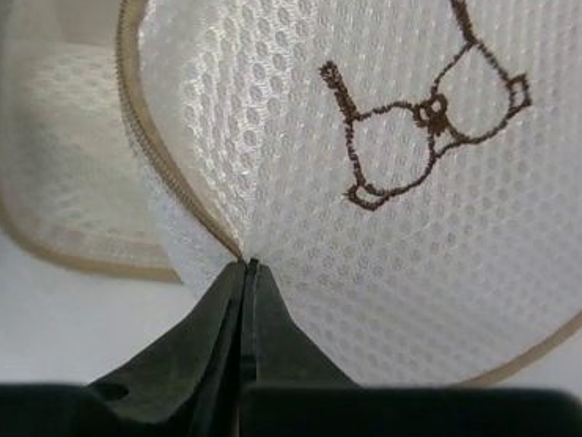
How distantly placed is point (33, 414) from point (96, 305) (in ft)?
0.587

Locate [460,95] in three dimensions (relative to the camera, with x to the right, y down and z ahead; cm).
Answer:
(4.3, -3.2, 16.0)

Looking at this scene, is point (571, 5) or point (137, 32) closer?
point (137, 32)

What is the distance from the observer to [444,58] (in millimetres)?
157

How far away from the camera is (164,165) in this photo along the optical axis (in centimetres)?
14.8

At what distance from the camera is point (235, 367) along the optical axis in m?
0.089

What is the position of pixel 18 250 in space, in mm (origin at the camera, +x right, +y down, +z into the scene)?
(-91, 11, 202)

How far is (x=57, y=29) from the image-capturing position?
186mm

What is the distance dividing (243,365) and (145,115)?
7.8 cm

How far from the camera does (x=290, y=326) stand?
0.104m

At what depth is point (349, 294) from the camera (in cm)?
16.8

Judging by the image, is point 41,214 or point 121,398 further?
point 41,214

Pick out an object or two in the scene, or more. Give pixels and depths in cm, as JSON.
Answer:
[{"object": "laundry bag", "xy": [461, 65], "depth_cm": 15.8}]

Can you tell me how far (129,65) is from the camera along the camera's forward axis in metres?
0.142

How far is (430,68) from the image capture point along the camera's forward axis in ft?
0.514

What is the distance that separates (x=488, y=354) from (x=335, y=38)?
0.336 ft

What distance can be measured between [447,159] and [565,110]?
1.44 inches

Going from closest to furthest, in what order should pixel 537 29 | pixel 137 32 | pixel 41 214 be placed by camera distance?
pixel 137 32, pixel 537 29, pixel 41 214
